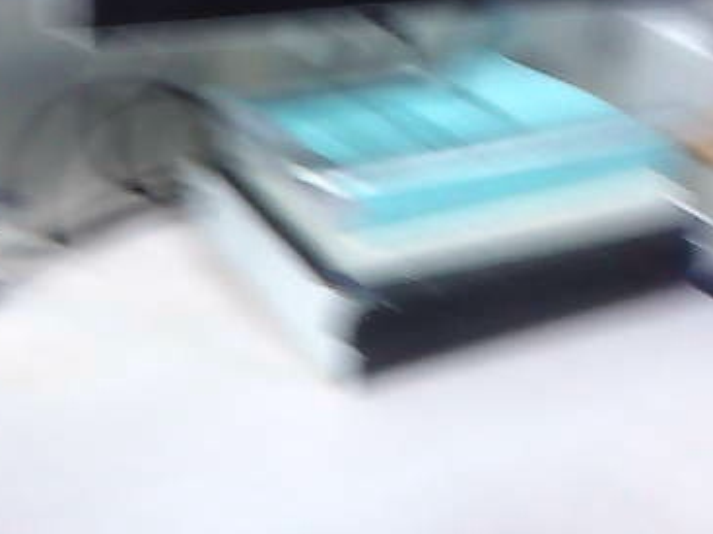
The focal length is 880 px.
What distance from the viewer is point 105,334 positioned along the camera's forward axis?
0.50 meters

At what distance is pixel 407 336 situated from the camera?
0.50 m

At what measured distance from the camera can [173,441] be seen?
431 millimetres

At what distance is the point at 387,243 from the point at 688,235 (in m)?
0.23

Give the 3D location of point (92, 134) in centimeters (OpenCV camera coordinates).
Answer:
(-18.5, -9.3, 60.8)

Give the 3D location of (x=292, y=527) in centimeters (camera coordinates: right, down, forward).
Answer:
(-2.9, 11.6, 39.2)

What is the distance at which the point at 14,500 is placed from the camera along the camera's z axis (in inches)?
15.17

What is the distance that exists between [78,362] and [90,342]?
0.02m

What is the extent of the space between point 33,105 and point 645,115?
1.382ft

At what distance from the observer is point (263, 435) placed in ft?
1.45

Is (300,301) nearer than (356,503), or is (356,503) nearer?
(356,503)

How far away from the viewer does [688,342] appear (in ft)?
1.85

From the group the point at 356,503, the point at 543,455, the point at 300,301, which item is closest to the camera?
the point at 356,503

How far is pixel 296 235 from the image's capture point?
20.83 inches

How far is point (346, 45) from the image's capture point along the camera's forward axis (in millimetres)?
635

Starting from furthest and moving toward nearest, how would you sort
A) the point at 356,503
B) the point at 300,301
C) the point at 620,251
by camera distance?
the point at 620,251, the point at 300,301, the point at 356,503

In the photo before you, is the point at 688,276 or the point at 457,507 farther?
the point at 688,276

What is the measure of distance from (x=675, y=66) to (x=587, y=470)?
40.5 cm

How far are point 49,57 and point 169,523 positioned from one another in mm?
334

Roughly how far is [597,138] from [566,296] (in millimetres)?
104

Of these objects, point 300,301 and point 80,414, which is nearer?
point 80,414

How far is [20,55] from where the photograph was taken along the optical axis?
562 millimetres

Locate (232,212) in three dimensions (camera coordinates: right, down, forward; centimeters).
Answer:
(-8.2, -3.6, 57.5)
